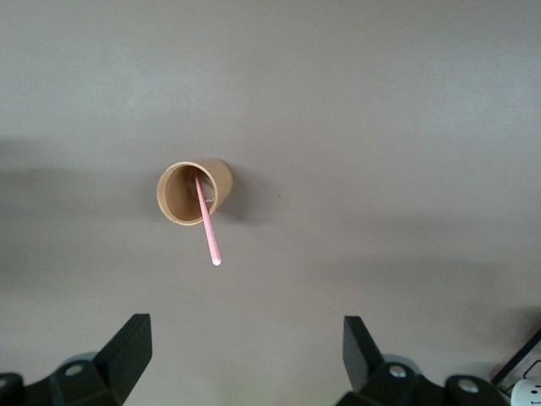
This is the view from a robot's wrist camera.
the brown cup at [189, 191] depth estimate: 520 millimetres.
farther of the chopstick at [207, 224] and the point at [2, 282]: The point at [2, 282].
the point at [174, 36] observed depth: 497 millimetres.
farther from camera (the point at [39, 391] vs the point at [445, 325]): The point at [445, 325].
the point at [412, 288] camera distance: 563 millimetres.
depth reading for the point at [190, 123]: 522 millimetres.
